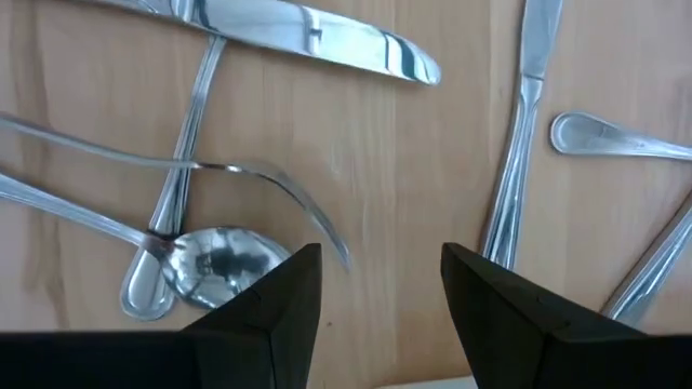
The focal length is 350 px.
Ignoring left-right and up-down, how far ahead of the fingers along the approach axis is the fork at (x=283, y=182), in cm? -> Approx. 4.7 cm.
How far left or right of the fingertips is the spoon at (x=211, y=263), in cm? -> Around 6.6 cm to the left.
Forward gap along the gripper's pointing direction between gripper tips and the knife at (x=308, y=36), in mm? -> 61 mm ahead.
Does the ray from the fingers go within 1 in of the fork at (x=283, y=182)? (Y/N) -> N
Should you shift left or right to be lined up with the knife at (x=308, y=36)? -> Left, as far as I can tell.
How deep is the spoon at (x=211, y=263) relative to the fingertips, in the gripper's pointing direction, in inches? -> 1.0 in more.
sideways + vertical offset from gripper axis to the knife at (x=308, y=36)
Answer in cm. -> You'd move 2.7 cm to the left and 6.7 cm up.
